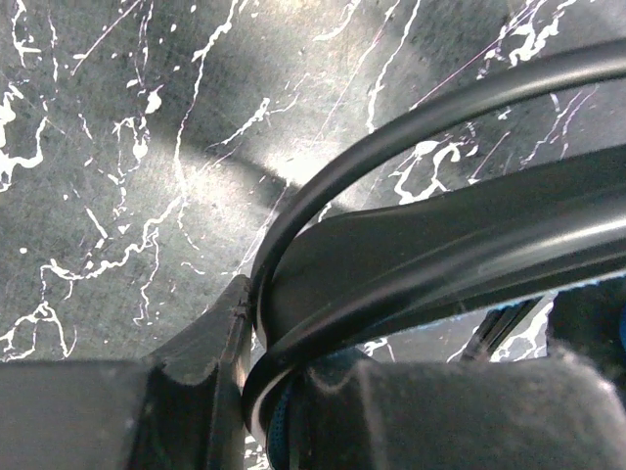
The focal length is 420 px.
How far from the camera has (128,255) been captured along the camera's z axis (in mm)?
207

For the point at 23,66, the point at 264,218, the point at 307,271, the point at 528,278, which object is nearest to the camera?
the point at 528,278

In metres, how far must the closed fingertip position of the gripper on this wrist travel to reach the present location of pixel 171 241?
0.08

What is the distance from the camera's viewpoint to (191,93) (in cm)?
17.3

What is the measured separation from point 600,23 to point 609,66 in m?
0.14

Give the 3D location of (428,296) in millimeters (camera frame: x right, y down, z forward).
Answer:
(19, 10, 72)

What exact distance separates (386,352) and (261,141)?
0.529 ft

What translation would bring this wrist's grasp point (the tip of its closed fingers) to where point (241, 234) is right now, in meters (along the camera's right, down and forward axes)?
(-0.019, -0.019, 0.064)

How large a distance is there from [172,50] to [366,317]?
0.14 m

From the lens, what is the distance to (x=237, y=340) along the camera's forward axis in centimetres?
9.1

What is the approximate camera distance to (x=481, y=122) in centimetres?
20.4

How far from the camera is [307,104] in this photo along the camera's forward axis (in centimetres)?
18.5

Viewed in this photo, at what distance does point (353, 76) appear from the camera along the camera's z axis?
0.18 m

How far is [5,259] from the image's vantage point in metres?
0.20

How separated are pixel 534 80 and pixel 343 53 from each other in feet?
0.35

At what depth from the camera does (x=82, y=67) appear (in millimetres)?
160

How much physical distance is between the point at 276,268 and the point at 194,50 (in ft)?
0.34

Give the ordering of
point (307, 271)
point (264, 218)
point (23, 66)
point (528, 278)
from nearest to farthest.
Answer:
point (528, 278)
point (307, 271)
point (23, 66)
point (264, 218)

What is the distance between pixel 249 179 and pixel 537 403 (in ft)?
0.58

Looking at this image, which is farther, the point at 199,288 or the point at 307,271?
the point at 199,288

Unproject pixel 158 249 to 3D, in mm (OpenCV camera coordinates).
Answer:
(-78, 7, 208)

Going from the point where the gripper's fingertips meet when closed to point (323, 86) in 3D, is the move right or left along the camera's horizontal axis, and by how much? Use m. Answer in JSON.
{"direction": "right", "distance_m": 0.021}

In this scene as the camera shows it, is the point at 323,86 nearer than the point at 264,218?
Yes

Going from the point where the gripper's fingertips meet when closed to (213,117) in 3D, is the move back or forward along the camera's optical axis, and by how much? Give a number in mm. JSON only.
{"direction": "forward", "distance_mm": 32}

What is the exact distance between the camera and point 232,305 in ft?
0.37

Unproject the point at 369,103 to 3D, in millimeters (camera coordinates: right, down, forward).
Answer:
(24, -58, 189)

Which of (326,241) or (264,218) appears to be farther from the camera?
(264,218)
